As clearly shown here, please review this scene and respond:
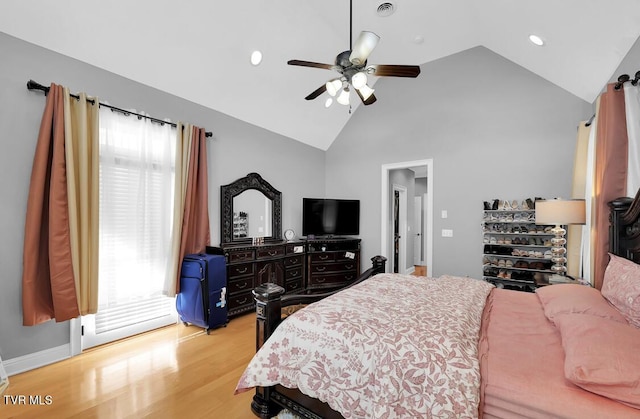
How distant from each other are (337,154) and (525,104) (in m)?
2.93

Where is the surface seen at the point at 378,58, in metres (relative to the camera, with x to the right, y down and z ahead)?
(0.87, -2.24, 4.30)

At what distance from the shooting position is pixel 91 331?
277cm

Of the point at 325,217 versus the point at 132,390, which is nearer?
the point at 132,390

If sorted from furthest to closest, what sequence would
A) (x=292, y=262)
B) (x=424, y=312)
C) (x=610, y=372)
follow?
(x=292, y=262) > (x=424, y=312) > (x=610, y=372)

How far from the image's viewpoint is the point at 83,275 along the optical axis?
2.53m

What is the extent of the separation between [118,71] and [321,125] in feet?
9.81

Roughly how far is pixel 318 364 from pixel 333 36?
3.71 m

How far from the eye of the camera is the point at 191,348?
280 cm

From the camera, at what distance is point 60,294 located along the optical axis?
7.86ft

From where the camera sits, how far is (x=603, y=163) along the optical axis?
240 centimetres

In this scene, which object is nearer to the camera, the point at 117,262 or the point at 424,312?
the point at 424,312

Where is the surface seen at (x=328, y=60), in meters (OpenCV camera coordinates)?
(0.12, -2.05, 4.00)

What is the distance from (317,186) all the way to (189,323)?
311cm

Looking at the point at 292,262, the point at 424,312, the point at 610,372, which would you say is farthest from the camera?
the point at 292,262

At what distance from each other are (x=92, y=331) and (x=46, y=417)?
1.05 meters

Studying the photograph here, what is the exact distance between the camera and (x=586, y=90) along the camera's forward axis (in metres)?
3.15

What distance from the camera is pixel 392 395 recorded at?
4.09 ft

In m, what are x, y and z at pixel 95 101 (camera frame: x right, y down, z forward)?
(-2.03, -0.98, 2.63)

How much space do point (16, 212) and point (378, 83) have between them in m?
4.85

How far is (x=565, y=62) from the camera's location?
293 cm

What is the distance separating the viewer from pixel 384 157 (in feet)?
16.3
